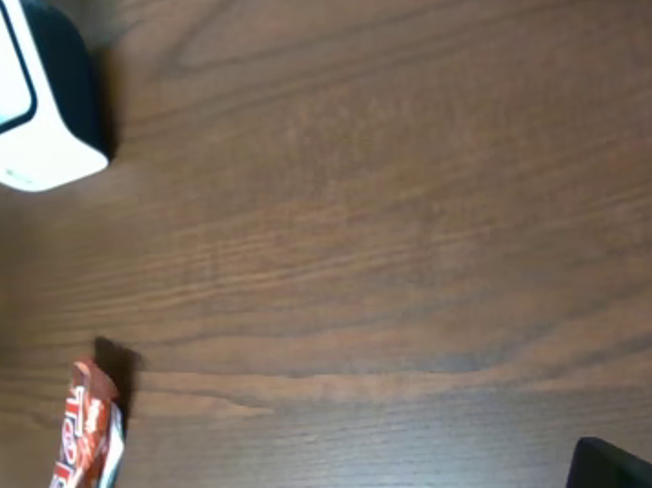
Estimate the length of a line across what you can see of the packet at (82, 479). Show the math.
Physical span ≈ 3.9 cm
Opposite edges: (54, 474), (110, 485)
Span in the image = √((110 - 54)² + (485 - 474)²) = 57 px
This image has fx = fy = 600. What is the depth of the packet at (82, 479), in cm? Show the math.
Depth = focal length · physical span / span in the image = 600 · 3.9 / 57 = 41.1 cm
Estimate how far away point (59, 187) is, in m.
0.458
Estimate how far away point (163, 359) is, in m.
0.409
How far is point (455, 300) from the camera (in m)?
0.324
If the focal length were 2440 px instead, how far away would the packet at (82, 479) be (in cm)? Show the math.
Depth = focal length · physical span / span in the image = 2440 · 3.9 / 57 = 166.9 cm
